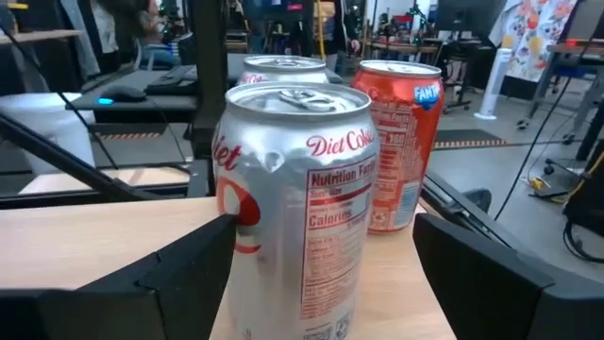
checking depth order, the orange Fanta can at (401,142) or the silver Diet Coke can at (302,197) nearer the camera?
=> the silver Diet Coke can
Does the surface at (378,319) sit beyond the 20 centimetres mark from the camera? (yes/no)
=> no
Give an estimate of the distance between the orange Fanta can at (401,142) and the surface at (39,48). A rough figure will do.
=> 415 centimetres
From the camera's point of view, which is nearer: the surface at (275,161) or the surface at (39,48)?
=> the surface at (275,161)
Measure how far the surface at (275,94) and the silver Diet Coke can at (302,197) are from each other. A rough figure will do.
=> 4 centimetres
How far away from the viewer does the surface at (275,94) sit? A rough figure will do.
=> 12 centimetres
